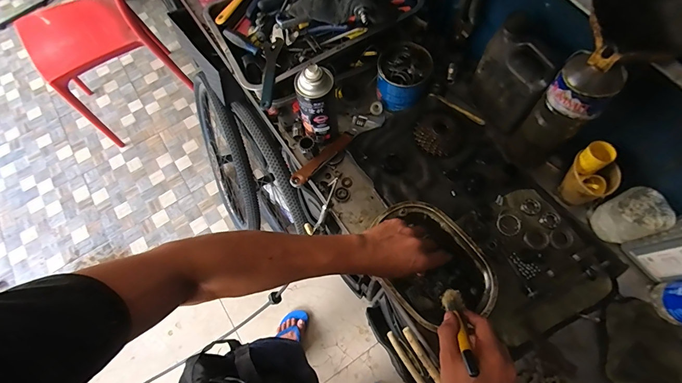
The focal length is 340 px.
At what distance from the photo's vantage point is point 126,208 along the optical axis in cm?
159.0

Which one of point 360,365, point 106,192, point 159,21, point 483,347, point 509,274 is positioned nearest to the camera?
point 483,347

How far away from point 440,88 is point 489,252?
1.138 ft

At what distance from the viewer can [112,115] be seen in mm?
1853

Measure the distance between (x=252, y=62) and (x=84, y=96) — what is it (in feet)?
5.81

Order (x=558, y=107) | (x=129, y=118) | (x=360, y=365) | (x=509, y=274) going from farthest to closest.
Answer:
(x=129, y=118), (x=360, y=365), (x=509, y=274), (x=558, y=107)

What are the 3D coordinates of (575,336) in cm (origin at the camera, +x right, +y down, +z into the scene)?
(36.9, 22.9, 53.8)

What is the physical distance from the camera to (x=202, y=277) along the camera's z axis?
359 millimetres

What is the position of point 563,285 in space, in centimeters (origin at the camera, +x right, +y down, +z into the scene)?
(36.2, 15.3, 55.5)

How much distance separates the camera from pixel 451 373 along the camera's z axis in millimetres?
405

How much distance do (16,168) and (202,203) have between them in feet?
3.18

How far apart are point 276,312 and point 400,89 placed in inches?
41.67

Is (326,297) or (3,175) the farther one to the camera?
(3,175)

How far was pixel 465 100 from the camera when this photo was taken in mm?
709

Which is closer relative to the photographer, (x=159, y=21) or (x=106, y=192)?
(x=106, y=192)

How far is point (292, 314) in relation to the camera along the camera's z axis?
1.35 m

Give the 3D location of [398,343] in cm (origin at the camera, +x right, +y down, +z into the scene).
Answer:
(13.9, 37.1, 83.3)

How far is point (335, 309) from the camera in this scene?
1.37m

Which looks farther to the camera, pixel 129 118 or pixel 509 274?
pixel 129 118

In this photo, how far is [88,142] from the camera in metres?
1.74

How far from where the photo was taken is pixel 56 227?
1.57 m

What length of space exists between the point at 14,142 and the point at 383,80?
82.13 inches

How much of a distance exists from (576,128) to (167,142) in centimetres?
173.3
